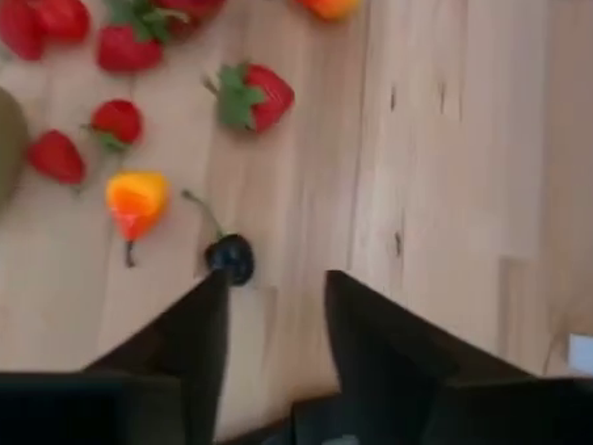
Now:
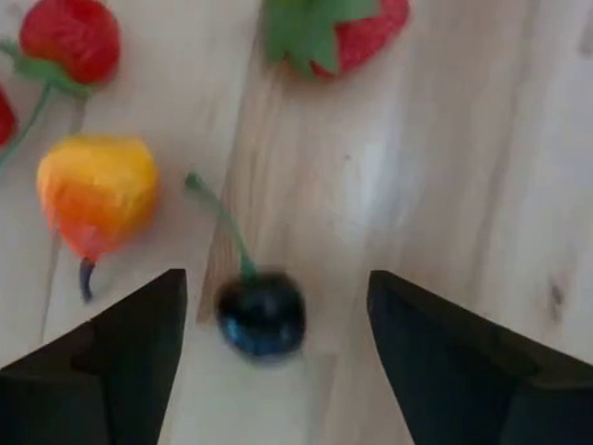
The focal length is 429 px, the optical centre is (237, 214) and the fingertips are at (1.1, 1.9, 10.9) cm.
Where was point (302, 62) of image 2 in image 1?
[241, 125]
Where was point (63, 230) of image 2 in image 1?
[121, 218]
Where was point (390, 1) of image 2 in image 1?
[276, 94]
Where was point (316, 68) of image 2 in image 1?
[248, 128]
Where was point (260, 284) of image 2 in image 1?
[227, 241]
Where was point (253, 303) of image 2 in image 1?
[224, 250]
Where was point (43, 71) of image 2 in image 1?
[104, 139]
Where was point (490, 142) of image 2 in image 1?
[349, 159]
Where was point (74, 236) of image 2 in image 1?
[126, 221]
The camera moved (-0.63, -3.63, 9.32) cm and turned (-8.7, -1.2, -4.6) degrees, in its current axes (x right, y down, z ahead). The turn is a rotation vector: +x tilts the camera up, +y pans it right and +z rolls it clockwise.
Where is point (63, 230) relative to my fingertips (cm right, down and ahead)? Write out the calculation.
Same point in image 1: (121, 218)
Lens distortion: small
Without the rotation = (121, 218) rotated by (8.7, 1.2, 4.6) degrees = (132, 144)
Shift in y = 144 - 230 = -86 px
Pixels from centre = 144 - 214 = -70 px
Depth = (focal length · move down - pixels from centre · move ahead) / shift = (429 · (-3.63) - (-70) · 9.32) / (-86) = (-1557.27 - (-652.4)) / (-86) = -904.87 / (-86) = 10.5 cm
Right of the camera = (x - centre x) · depth / focal length = (63 - 237) · 10.5 / 429 = -4.3 cm
Down from the camera = (y - centre y) · depth / focal length = (230 - 214) · 10.5 / 429 = 0.4 cm
From the fingertips = (right, down, depth) - fingertips = (-4.3, 0.4, 10.5) - (1.1, 1.9, 10.9) = (-5.4, -1.5, -0.4) cm
Between the fingers? no
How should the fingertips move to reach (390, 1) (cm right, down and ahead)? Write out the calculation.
Same point in image 1: (276, 94)
Lens distortion: small
Without the rotation = (276, 94) rotated by (8.7, 1.2, 4.6) degrees = (300, 24)
Shift in x = 300 - 390 = -90 px
Pixels from centre = 300 - 237 = 63 px
Depth = (focal length · move right - pixels from centre · move ahead) / shift = (429 · (-0.63) - 63 · 9.32) / (-90) = (-270.27 - 587.16) / (-90) = -857.43 / (-90) = 9.5 cm
Right of the camera = (x - centre x) · depth / focal length = (390 - 237) · 9.5 / 429 = 3.4 cm
Down from the camera = (y - centre y) · depth / focal length = (1 - 214) · 9.5 / 429 = -4.7 cm
From the fingertips = (right, down, depth) - fingertips = (3.4, -4.7, 9.5) - (1.1, 1.9, 10.9) = (2.3, -6.6, -1.4) cm
Between the fingers? no
